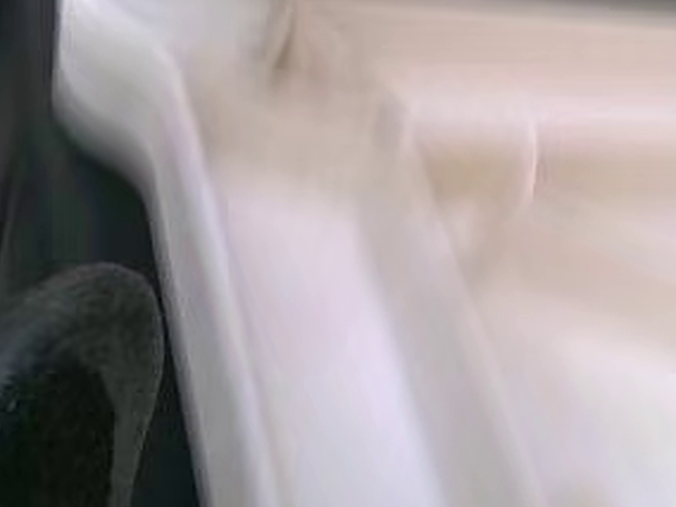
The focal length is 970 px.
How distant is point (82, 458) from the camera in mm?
81

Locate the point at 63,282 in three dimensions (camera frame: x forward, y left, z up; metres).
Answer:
(0.092, 0.026, -0.003)

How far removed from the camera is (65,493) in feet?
0.257

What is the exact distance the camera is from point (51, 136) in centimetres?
23.0

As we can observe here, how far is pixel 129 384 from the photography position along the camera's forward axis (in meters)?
0.093

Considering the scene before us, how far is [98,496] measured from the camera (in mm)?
86

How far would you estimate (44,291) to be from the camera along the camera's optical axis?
90 mm

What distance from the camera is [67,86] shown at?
231 mm

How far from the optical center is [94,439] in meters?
0.084

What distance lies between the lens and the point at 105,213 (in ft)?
0.720
